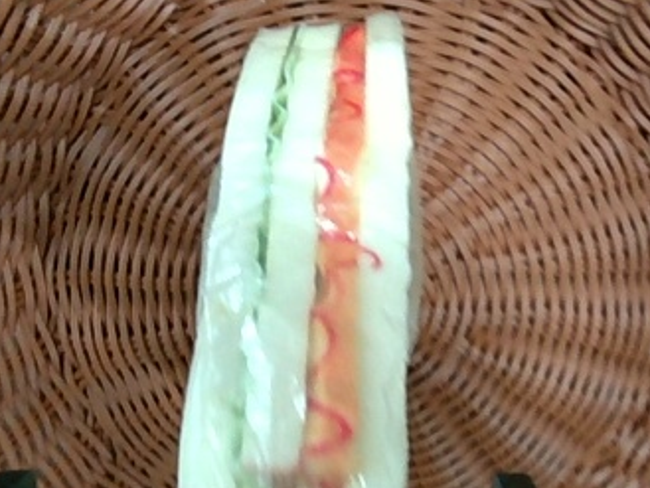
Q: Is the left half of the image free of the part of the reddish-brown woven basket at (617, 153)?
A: yes
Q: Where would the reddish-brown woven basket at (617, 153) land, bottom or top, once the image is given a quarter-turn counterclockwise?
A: top
